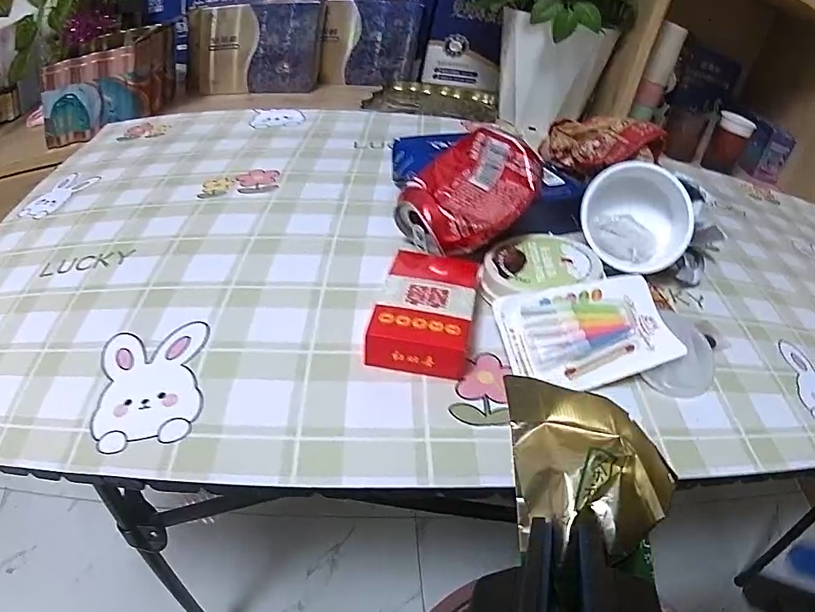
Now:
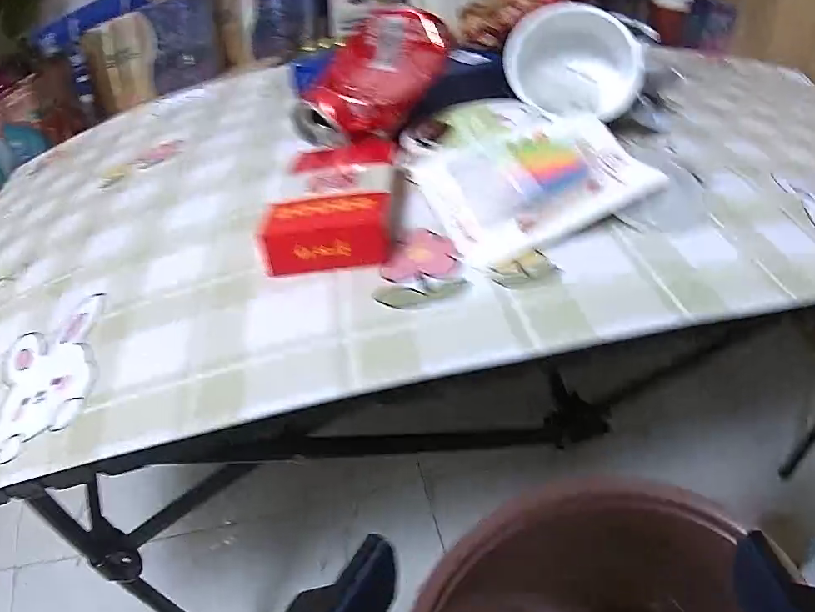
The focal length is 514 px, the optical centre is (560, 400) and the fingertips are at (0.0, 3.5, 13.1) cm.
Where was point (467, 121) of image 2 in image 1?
[540, 256]
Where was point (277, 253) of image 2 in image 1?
[376, 351]
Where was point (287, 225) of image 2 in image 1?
[387, 329]
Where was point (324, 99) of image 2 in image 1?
[425, 204]
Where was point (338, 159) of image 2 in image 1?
[431, 267]
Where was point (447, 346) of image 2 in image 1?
[499, 464]
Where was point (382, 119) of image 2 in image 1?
[472, 239]
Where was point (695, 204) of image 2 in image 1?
[705, 372]
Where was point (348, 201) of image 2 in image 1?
[439, 322]
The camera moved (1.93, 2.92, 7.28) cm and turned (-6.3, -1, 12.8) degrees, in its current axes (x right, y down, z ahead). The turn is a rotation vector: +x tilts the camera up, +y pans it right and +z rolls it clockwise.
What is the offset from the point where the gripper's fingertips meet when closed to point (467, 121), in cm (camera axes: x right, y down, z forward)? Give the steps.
Same point in image 1: (540, 256)
Lens distortion: too large to triangulate
Estimated depth ~ 26.2 cm
Right of the camera ~ -5.4 cm
Down from the camera ~ -16.1 cm
Offset = (right, down, depth) - fingertips = (-5.4, -16.1, 26.2) - (0.0, 3.5, 13.1) = (-5.4, -19.6, 13.1) cm
Is that point where the fingertips would close? no
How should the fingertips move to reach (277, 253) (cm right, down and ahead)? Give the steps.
Same point in image 1: (376, 351)
Lens distortion: too large to triangulate
Estimated depth ~ 18.9 cm
Right of the camera ~ -12.1 cm
Down from the camera ~ -6.2 cm
Offset = (right, down, depth) - fingertips = (-12.1, -6.2, 18.9) - (0.0, 3.5, 13.1) = (-12.1, -9.7, 5.8) cm
Is that point where the fingertips would close? no
